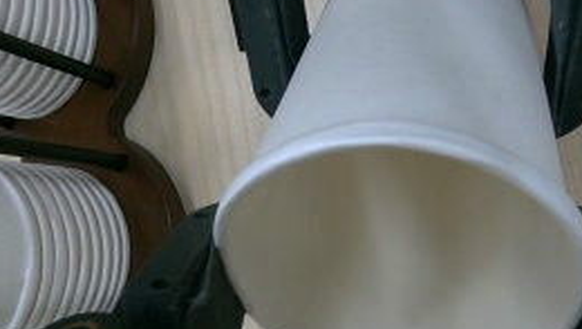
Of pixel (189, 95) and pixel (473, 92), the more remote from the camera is pixel (189, 95).
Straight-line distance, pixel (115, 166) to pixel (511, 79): 6.9 inches.
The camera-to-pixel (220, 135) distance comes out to 8.0 inches.
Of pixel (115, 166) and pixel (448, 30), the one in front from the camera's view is pixel (448, 30).
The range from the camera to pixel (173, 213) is 7.9 inches.
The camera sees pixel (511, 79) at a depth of 2.5 inches.
